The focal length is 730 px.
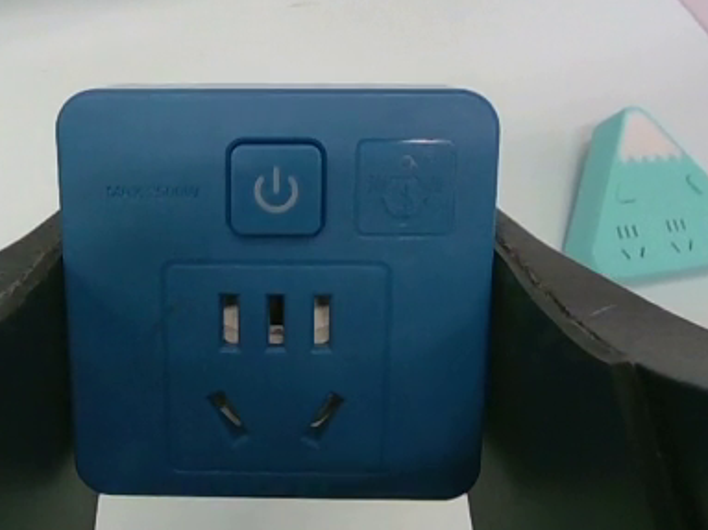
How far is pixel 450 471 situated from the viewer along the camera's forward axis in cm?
11.1

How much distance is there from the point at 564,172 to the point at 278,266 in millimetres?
487

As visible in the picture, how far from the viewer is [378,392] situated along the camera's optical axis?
0.355 feet

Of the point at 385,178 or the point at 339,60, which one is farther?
the point at 339,60

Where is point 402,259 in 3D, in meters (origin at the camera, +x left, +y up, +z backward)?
(-0.007, 0.001, -0.104)

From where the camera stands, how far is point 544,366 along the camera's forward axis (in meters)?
0.089

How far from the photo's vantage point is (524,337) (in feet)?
0.315

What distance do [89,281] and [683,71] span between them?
65.6cm

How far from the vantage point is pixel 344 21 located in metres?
0.581

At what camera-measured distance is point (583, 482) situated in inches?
3.17

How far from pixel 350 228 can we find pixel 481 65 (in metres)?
0.529

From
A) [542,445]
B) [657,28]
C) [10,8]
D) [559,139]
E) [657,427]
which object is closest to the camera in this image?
[657,427]

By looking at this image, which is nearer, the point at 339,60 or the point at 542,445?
the point at 542,445

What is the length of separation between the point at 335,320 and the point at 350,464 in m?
0.022

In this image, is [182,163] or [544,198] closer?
[182,163]

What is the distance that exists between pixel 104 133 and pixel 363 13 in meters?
0.535

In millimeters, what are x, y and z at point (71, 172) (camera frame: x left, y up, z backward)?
(39, 13, -98)

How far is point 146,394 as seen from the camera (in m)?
0.106

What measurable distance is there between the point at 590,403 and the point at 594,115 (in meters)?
0.567

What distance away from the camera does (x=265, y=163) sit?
9.7cm

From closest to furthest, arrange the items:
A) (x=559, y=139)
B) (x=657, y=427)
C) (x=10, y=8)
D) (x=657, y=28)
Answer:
1. (x=657, y=427)
2. (x=10, y=8)
3. (x=559, y=139)
4. (x=657, y=28)

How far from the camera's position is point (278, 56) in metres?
0.536

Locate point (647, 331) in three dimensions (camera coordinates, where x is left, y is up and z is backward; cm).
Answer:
(-3.2, -0.7, -8.2)
